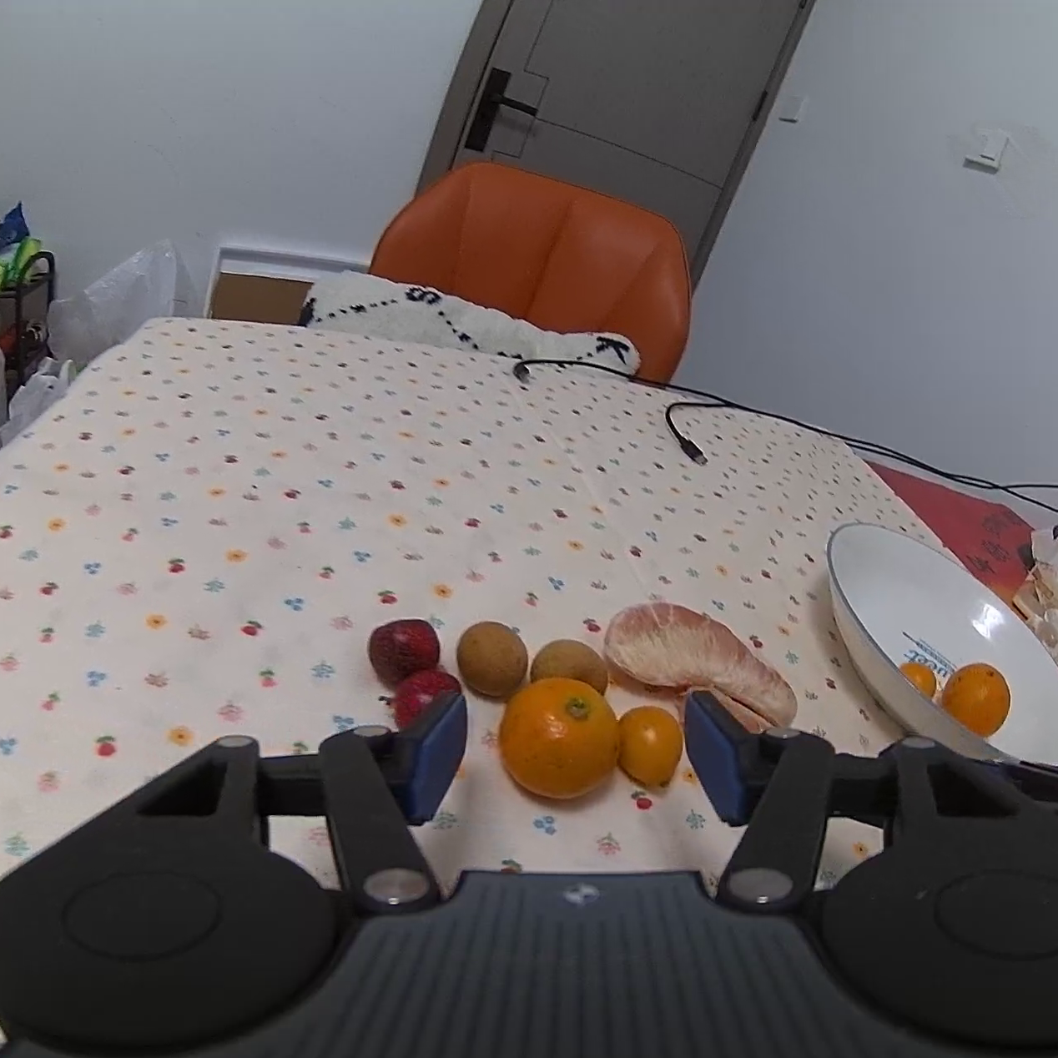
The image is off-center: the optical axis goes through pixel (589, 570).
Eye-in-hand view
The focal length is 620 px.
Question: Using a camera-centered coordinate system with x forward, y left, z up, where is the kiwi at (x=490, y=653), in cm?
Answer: [20.7, 3.1, -3.2]

